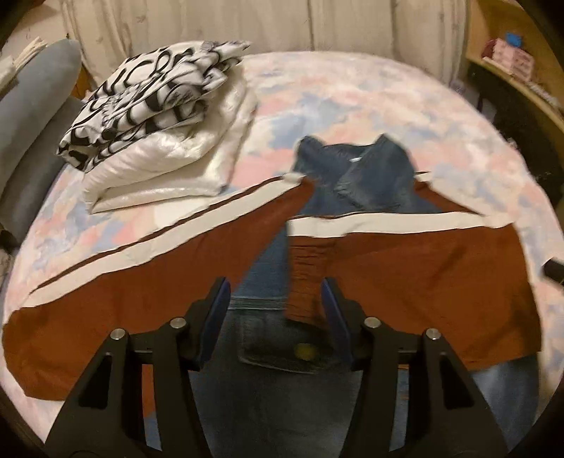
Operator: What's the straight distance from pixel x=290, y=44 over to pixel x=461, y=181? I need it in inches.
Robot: 50.6
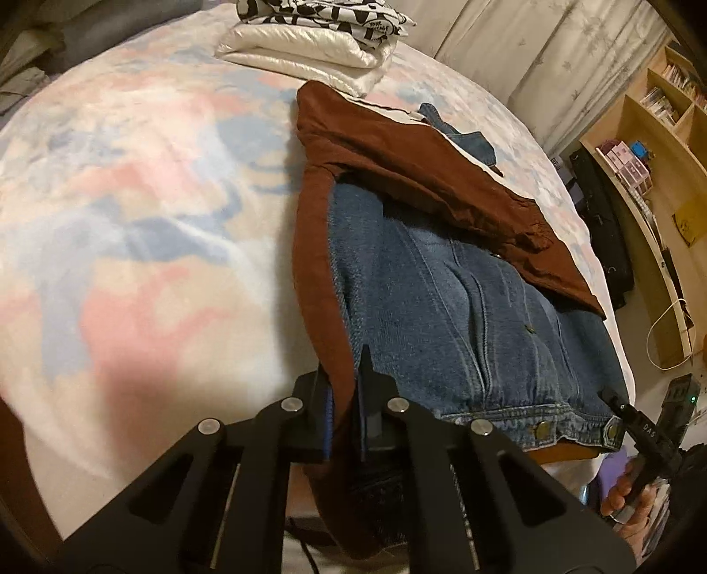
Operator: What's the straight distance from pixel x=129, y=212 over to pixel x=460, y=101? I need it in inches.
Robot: 39.4
